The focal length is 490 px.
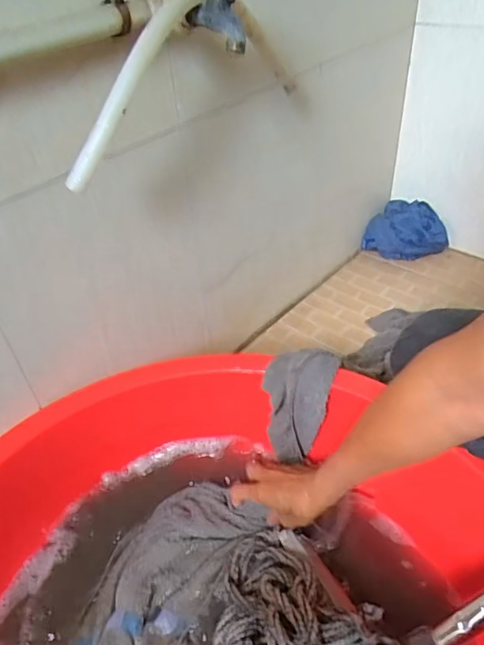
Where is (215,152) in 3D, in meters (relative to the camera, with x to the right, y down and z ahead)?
(-0.039, -0.246, 0.714)

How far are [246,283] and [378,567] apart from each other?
0.502 meters

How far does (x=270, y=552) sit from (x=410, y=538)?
0.572 feet

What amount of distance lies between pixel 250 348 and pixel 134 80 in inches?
23.47

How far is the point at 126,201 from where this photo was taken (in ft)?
2.007

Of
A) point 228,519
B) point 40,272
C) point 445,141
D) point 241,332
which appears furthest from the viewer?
point 445,141

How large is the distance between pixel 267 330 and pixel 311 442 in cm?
33.9

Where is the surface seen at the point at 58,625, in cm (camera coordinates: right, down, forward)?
(-20.9, 34.6, 54.2)

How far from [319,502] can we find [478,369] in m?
0.259

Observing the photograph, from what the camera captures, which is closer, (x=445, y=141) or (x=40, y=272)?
(x=40, y=272)

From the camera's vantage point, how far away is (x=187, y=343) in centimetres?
84.0

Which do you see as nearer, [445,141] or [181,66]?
[181,66]

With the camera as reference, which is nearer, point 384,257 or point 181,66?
point 181,66

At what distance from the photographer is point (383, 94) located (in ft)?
3.393

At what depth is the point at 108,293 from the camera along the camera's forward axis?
0.653m

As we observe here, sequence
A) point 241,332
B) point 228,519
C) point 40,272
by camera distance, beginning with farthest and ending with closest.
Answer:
point 241,332, point 228,519, point 40,272

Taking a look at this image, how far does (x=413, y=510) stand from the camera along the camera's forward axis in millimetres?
603

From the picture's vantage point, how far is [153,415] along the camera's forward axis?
67.0 centimetres

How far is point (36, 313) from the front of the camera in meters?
0.571

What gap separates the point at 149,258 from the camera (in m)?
0.691

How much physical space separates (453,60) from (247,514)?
2.964 ft

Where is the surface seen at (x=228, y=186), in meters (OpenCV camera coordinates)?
(-0.023, -0.218, 0.793)

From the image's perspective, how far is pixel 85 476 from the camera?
26.01 inches
